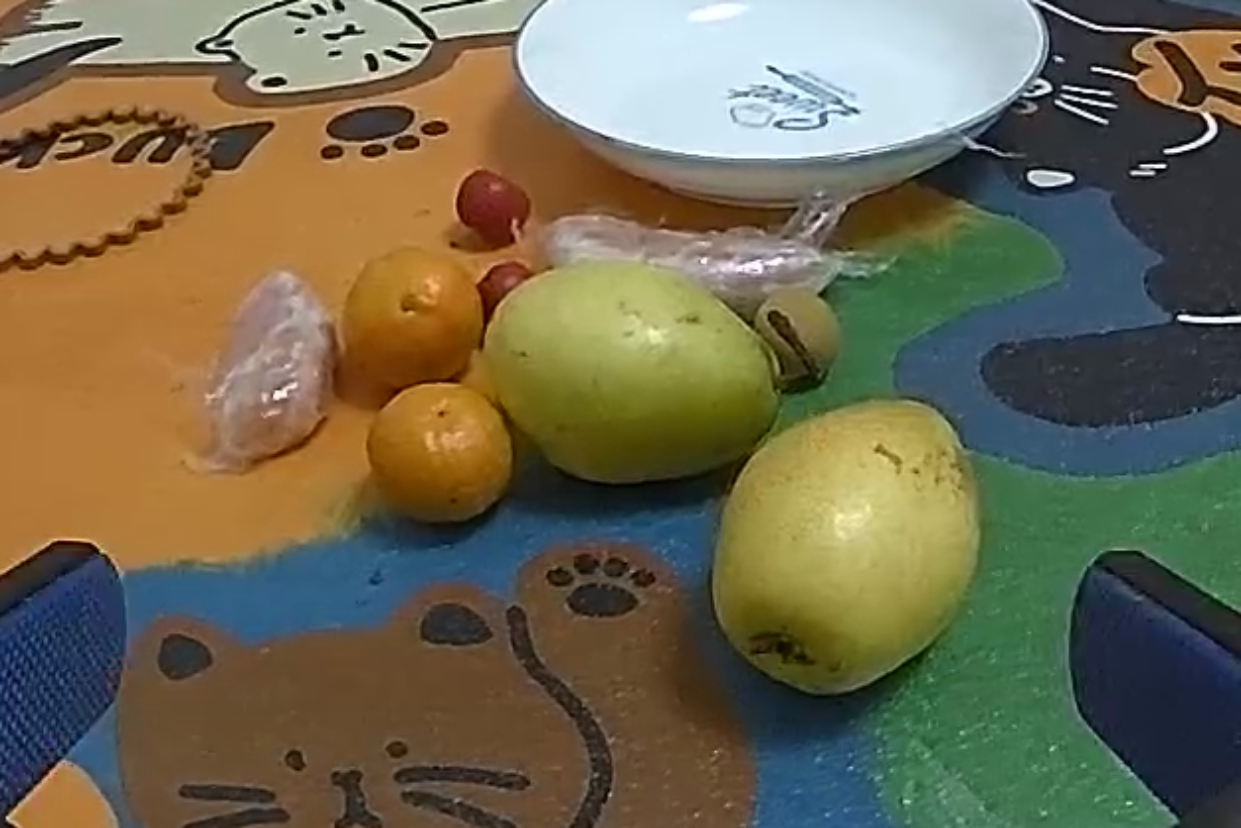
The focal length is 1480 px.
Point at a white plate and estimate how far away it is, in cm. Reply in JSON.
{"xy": [947, 66], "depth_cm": 58.8}
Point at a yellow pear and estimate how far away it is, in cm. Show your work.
Pixel: (846, 541)
Endpoints: (846, 405), (846, 694)
Span in the image = 694 - 405 = 289 px
True span ≈ 6.9 cm
Distance from the camera = focal length · true span / span in the image = 1480 · 6.9 / 289 = 35.3 cm
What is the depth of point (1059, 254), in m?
0.498
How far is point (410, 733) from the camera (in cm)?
34.7
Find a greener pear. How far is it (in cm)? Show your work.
Pixel: (630, 369)
Endpoints: (476, 374), (772, 374)
Span in the image = 772 - 476 = 296 px
True span ≈ 8.2 cm
Distance from the camera = focal length · true span / span in the image = 1480 · 8.2 / 296 = 41.0 cm
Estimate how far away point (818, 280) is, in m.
0.480
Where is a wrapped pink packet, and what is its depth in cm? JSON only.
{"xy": [270, 363], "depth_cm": 44.8}
